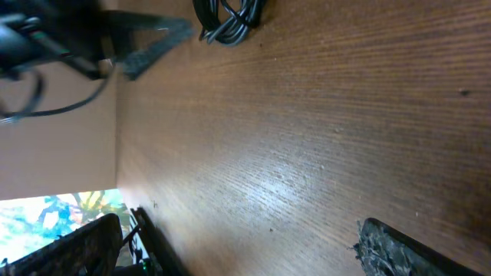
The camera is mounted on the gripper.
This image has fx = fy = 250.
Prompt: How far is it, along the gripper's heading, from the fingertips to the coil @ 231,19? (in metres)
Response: Depth-wise, along the approach, the coil @ 231,19 lies in front of the fingers by 0.149 metres.

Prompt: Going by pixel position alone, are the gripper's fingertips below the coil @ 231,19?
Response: Yes.

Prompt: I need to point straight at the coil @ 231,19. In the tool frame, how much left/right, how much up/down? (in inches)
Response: Aligning the claw with the coil @ 231,19 in the gripper frame takes 0.4 inches to the left and 2.9 inches up.

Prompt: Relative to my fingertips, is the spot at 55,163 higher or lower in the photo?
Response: In the photo, the spot at 55,163 appears higher than the fingertips.

